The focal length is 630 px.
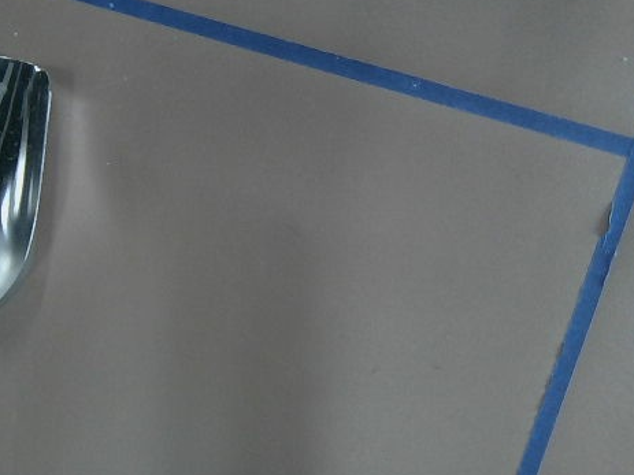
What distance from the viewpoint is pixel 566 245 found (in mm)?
338

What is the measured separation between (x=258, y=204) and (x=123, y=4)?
0.433 ft

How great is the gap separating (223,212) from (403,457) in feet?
0.548

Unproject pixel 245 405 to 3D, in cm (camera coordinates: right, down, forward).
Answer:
(-4.0, 9.5, 35.7)

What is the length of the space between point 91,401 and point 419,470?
189 mm

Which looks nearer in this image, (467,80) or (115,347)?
(467,80)

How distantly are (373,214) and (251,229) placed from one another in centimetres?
6.7

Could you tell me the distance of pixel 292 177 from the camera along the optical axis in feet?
1.123

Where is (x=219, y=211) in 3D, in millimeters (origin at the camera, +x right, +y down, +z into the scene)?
(-54, -14, 346)

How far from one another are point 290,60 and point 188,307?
147mm

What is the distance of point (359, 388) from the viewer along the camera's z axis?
0.352 m

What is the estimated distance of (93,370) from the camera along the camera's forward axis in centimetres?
36.0

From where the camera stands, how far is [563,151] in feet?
1.094

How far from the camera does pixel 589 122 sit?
33.1cm

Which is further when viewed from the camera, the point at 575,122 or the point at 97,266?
the point at 97,266

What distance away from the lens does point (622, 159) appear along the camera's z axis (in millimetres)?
332

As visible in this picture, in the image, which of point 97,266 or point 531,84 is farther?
point 97,266

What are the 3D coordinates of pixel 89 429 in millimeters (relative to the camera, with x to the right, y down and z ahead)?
(-131, 111, 363)

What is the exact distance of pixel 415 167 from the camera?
0.338 metres

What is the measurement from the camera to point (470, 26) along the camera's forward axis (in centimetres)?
33.0

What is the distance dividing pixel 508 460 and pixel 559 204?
140 mm
